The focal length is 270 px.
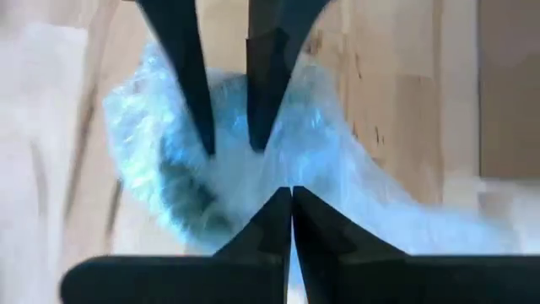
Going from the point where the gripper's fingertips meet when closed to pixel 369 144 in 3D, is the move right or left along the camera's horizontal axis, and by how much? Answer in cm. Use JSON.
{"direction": "right", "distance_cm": 7.1}

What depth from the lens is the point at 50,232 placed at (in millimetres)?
197

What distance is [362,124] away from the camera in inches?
8.79

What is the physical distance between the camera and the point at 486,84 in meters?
0.251

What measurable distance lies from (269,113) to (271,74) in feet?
0.047

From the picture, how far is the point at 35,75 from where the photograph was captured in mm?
207

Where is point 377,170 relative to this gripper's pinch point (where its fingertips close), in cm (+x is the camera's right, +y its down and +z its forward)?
(7.7, -0.5, 11.2)

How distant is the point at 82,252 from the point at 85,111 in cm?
10.6

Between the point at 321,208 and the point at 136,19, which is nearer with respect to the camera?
the point at 321,208

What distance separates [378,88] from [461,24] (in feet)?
0.398

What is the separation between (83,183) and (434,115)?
0.293 meters

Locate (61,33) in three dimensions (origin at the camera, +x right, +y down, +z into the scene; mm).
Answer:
(-163, -94, 213)

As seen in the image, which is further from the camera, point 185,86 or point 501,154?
point 501,154

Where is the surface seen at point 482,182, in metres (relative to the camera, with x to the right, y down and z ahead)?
(0.186, 0.026, 0.237)

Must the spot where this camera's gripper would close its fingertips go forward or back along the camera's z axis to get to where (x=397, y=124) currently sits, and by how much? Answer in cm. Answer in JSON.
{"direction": "forward", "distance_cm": 12.0}

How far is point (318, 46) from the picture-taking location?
0.230 metres

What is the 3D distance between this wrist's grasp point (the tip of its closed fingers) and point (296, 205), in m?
0.020

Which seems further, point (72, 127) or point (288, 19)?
point (72, 127)

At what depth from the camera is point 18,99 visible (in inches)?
8.01

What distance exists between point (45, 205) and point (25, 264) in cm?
4.2

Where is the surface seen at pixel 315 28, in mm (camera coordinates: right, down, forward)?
(40, -107, 234)

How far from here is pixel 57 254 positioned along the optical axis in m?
0.196

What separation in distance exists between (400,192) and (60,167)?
26.5 cm

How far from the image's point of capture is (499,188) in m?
0.239

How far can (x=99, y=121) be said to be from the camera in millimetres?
210
